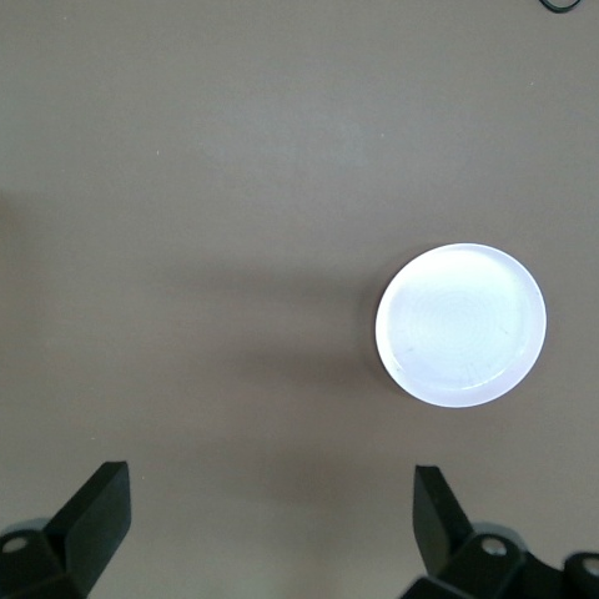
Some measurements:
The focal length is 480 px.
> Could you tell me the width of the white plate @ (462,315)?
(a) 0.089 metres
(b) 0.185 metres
(b) 0.185 metres
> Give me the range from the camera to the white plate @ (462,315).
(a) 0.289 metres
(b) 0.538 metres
(b) 0.538 metres
